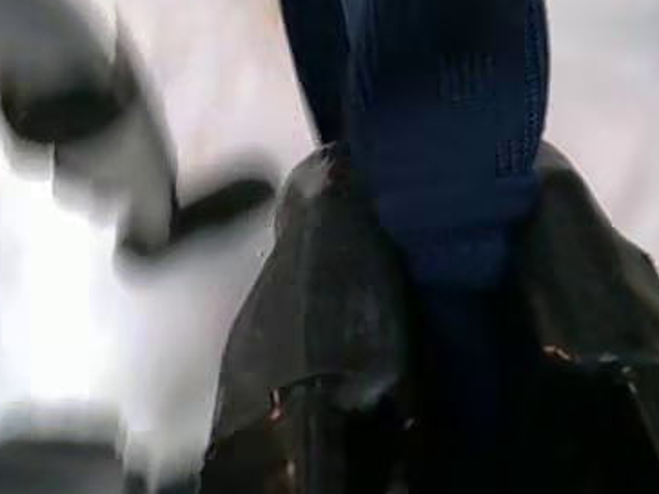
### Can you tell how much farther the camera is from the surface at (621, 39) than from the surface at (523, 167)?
by 0.810 metres

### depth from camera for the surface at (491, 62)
Roughly 0.061 metres from the viewpoint.

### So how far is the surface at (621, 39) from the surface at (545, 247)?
roughly 0.923 metres

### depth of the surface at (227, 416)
Close to 0.063 metres.

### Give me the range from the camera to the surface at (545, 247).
0.062 metres from the camera.

